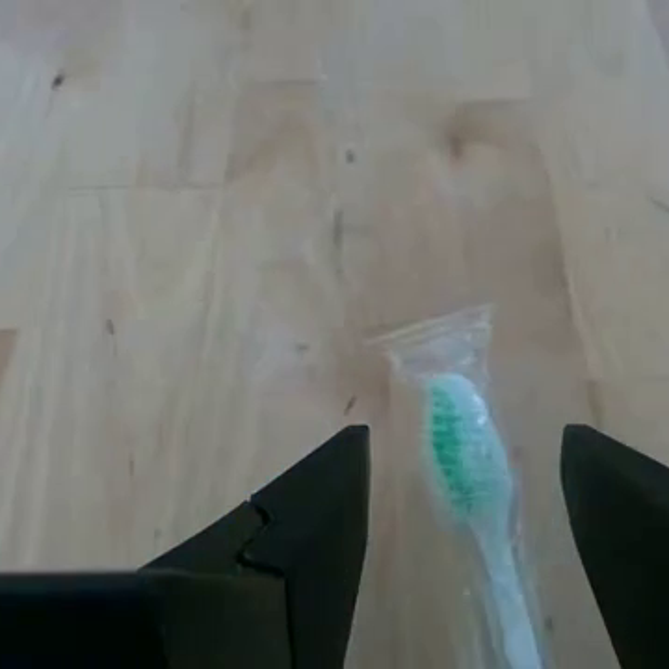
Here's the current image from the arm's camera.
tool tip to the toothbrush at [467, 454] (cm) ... 1.7
